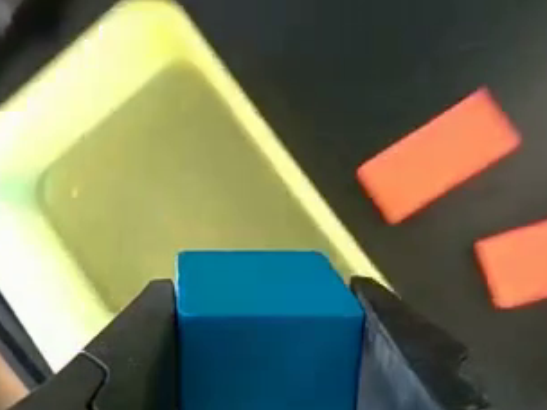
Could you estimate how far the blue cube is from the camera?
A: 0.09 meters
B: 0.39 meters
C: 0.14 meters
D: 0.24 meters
A
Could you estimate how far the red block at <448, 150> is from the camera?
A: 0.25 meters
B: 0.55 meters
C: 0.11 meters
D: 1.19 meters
A
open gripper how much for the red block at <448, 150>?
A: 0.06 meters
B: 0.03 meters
B
